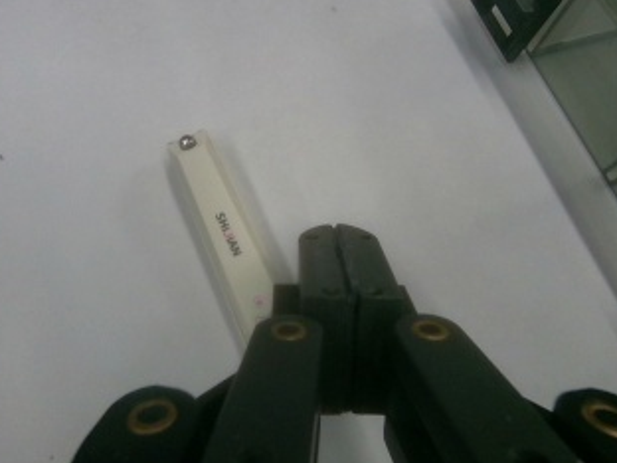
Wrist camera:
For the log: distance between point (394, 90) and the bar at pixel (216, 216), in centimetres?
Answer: around 7.1 centimetres
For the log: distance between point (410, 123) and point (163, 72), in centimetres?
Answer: around 8.0 centimetres
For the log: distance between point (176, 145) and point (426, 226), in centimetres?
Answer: around 7.2 centimetres
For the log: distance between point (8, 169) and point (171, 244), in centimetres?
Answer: around 5.6 centimetres
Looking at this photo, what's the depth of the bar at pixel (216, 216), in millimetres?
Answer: around 110 millimetres
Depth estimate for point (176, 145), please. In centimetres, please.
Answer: around 11.5 centimetres
